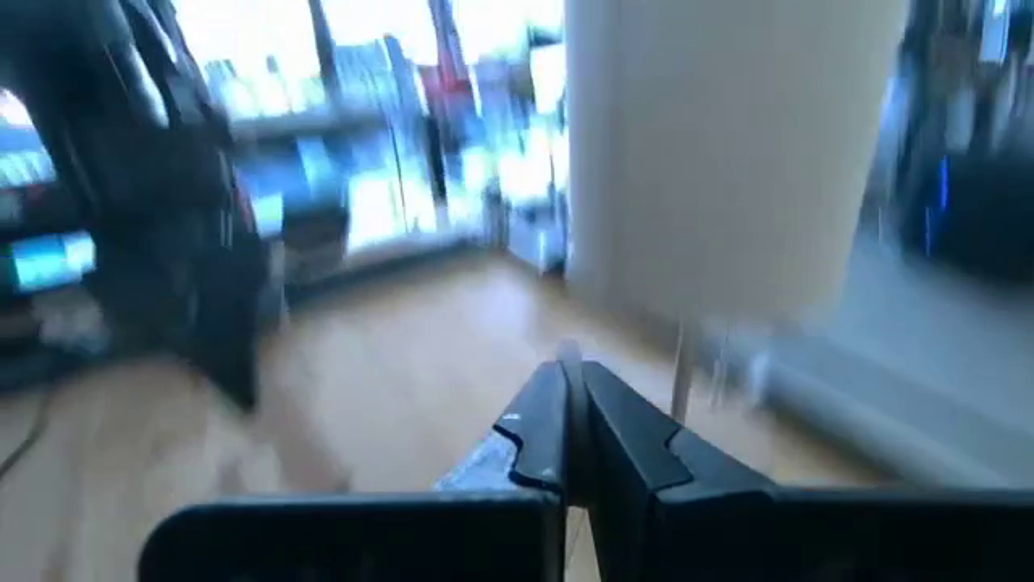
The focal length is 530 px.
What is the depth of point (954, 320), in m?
2.099
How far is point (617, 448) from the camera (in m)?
0.071
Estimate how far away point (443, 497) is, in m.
0.035
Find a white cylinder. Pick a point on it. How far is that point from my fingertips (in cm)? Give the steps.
Where the fingertips would meet: at (577, 382), depth: about 10.9 cm
White cylinder: at (727, 88), depth: about 21.0 cm
Forward = object depth - fingertip depth = 21.0 - 10.9 = 10.1 cm
Right of the fingertips: about 7.0 cm
Down from the fingertips: about -10.1 cm
Straight-line distance = sqrt(forward^2 + right^2 + down^2) = sqrt(10.1^2 + 7.0^2 + (-10.1)^2) = 15.9 cm
